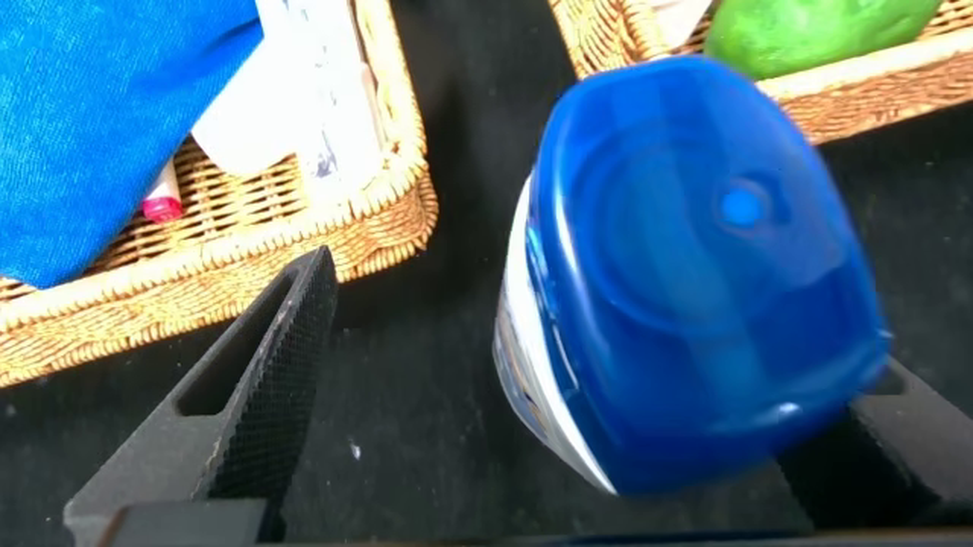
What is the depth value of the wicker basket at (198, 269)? 0.153 metres
